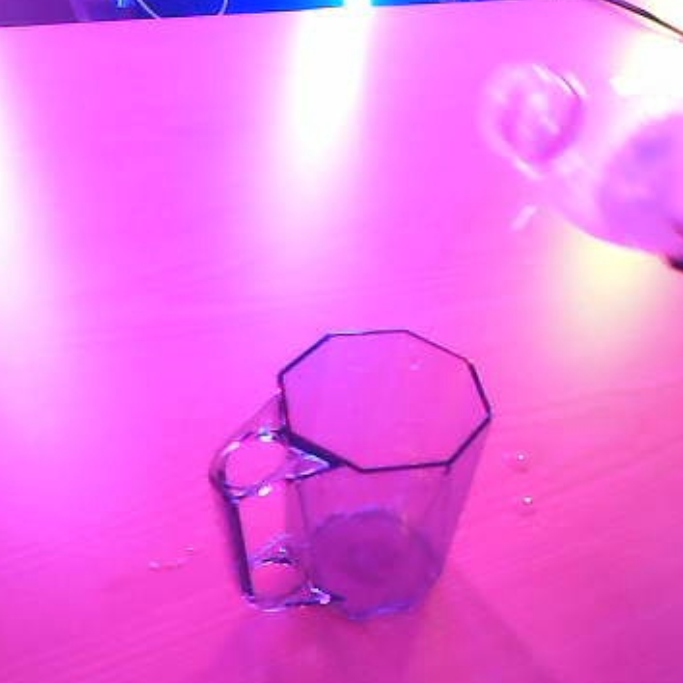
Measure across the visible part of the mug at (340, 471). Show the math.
Actual size ≈ 12.4 cm
Endpoints: (296, 605), (388, 331)
Size in the image = √((388 - 296)² + (605 - 331)²) = 289 px
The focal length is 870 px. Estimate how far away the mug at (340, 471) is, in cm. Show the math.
Distance from the camera = focal length · actual size / size in the image = 870 · 12.4 / 289 = 37.3 cm
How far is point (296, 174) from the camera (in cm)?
64.6
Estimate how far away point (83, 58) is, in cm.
73.9
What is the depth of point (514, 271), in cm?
58.9
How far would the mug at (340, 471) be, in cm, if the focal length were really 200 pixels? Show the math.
Distance from the camera = focal length · actual size / size in the image = 200 · 12.4 / 289 = 8.6 cm
